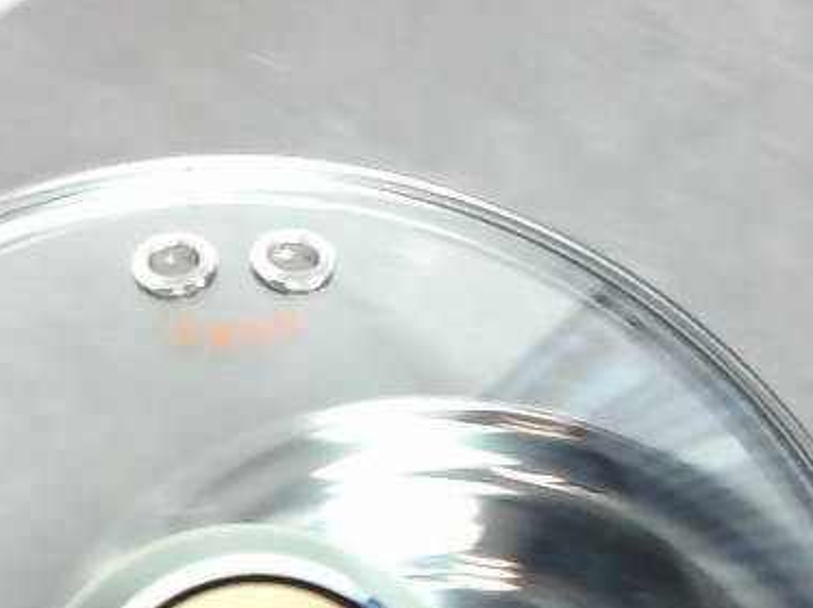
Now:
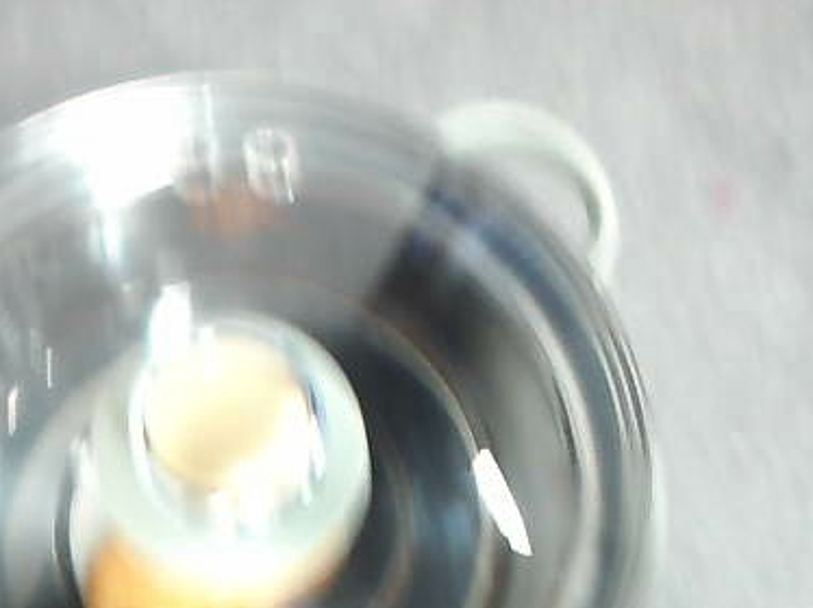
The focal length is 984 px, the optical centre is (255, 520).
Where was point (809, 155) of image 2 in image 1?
out of view
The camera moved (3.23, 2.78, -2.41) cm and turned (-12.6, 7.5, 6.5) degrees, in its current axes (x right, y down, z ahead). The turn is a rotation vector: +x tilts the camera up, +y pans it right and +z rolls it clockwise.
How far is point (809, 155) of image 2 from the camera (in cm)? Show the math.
Match in image 1: out of view, so can't triangulate
Estimated depth ≈ 45.4 cm
